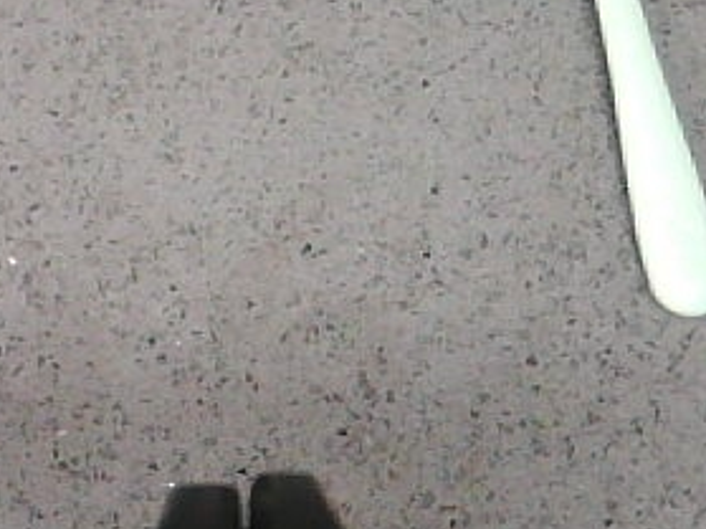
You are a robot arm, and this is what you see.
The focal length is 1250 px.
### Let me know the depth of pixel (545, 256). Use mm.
354

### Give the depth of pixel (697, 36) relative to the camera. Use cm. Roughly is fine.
38

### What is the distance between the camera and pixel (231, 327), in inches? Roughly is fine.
13

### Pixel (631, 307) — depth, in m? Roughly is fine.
0.35

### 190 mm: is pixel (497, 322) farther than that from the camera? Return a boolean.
True

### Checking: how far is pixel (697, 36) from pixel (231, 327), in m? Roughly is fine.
0.16

